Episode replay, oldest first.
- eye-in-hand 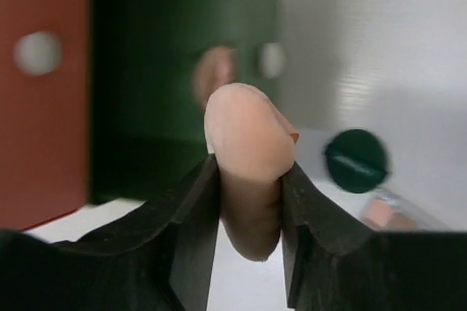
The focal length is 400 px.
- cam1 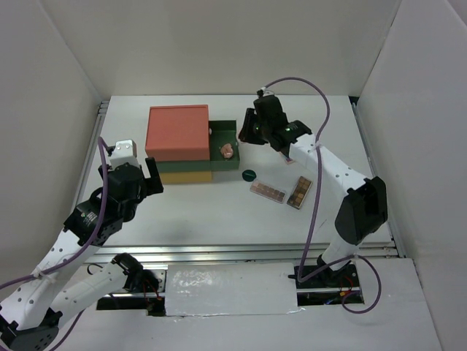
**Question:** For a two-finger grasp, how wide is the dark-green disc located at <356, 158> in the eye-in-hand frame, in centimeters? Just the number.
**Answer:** 5.0

